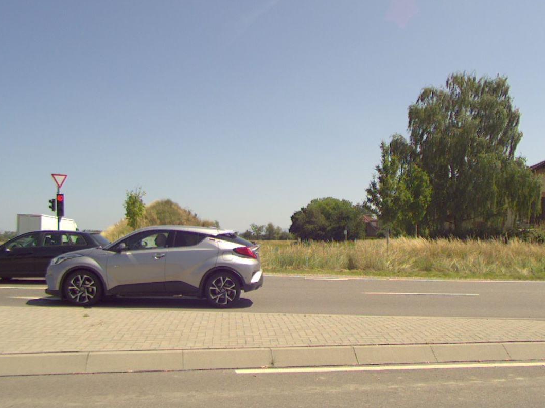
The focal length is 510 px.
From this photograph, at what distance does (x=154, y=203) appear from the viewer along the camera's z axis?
48.4 meters

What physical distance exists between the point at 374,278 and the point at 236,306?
22.3 ft

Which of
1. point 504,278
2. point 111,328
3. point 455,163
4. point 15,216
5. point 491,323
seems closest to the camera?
point 111,328

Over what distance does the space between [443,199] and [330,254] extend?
26460 mm

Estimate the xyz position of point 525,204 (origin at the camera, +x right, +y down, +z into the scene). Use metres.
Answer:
(22.39, 0.10, 45.19)

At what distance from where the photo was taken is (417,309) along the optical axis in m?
9.38

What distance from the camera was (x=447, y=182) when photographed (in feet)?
148

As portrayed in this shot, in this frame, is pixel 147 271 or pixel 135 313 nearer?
pixel 135 313

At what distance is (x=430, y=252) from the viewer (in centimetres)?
2189

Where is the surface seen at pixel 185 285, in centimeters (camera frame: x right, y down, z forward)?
(-167, 149, 953)

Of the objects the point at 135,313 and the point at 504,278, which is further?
the point at 504,278

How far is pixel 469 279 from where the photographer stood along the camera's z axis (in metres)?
15.3

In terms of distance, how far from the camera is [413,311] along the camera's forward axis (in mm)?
9008

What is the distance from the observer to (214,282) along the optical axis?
969 centimetres

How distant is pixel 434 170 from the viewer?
154ft

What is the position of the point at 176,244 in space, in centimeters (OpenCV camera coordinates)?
(-183, 75, 958)

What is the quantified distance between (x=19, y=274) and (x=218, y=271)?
8.20m

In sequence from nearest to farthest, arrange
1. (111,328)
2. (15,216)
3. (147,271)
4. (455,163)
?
(111,328) < (147,271) < (455,163) < (15,216)

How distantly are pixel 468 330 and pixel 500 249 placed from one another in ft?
54.7

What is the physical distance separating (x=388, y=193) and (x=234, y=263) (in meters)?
17.0

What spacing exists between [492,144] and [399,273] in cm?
3242

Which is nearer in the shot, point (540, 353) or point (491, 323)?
point (540, 353)

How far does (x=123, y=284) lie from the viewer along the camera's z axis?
9449 mm
